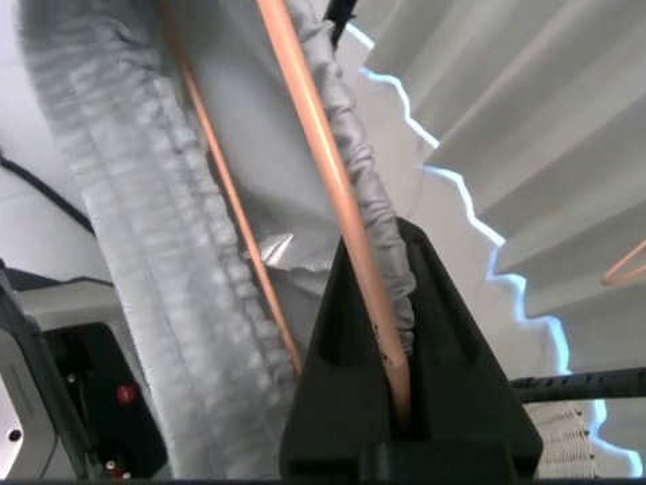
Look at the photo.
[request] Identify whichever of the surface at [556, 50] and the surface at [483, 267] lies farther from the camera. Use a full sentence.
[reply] Of the surface at [556, 50] and the surface at [483, 267], the more remote from the camera is the surface at [483, 267].
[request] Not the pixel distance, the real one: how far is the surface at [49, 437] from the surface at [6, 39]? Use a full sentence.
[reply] The surface at [49, 437] and the surface at [6, 39] sit about 1.212 metres from each other.
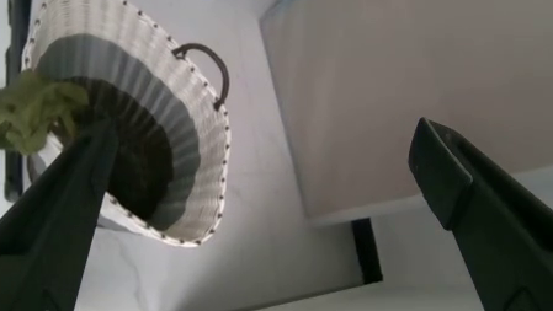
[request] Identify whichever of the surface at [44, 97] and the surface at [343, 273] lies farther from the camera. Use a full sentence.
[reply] Of the surface at [44, 97] and the surface at [343, 273], the more remote from the camera is the surface at [343, 273].
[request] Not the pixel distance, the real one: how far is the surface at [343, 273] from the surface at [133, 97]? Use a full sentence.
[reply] The surface at [343, 273] and the surface at [133, 97] sit about 0.950 metres from each other.
